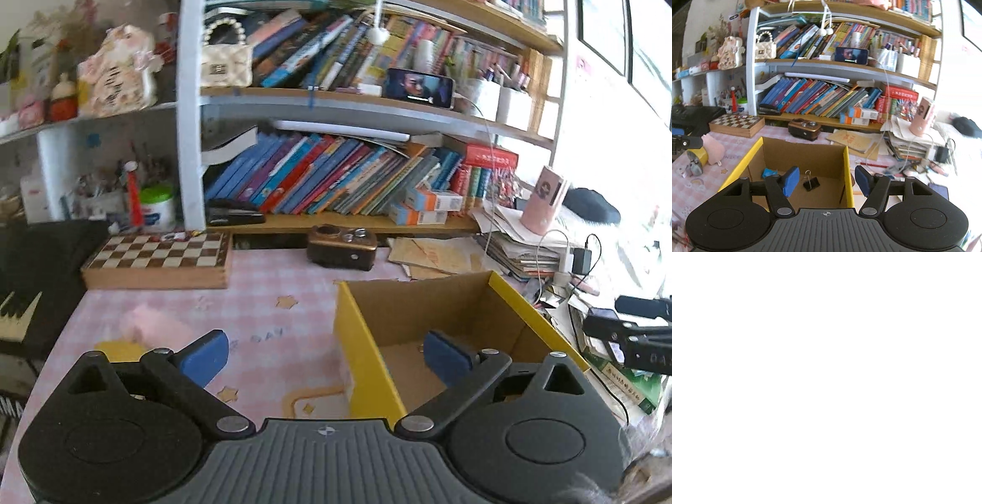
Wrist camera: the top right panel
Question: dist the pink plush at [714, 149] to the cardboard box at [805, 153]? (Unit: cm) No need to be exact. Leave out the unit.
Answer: 33

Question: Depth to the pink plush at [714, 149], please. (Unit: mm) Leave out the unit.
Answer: 377

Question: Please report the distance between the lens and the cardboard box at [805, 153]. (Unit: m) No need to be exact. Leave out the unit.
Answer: 0.38

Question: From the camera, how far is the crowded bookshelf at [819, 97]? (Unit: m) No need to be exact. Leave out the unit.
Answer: 0.72

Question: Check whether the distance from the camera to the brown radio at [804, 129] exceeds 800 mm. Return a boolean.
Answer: false

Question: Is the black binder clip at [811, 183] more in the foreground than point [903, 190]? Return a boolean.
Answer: false

